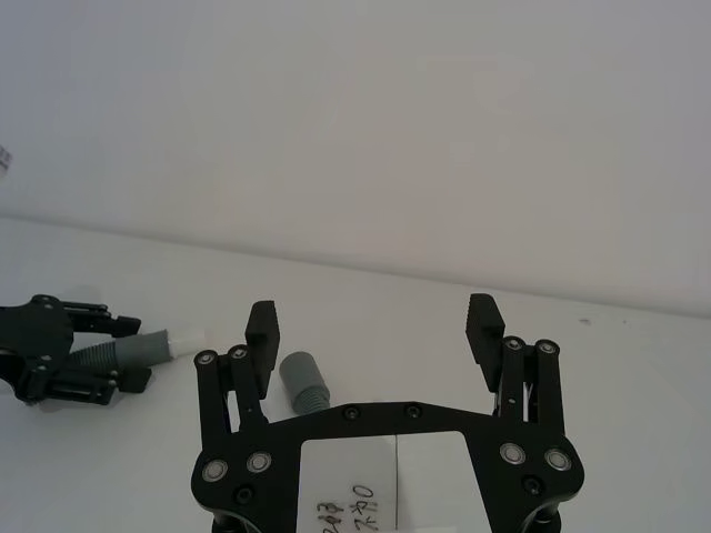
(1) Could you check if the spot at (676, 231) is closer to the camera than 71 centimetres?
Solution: yes
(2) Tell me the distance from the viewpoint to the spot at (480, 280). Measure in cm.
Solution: 46.8 centimetres
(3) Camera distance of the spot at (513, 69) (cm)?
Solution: 35.6 centimetres
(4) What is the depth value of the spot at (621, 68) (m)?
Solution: 0.342 metres
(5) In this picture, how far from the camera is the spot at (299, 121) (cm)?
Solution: 41.6 centimetres
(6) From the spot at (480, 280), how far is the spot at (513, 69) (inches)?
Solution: 8.3 inches
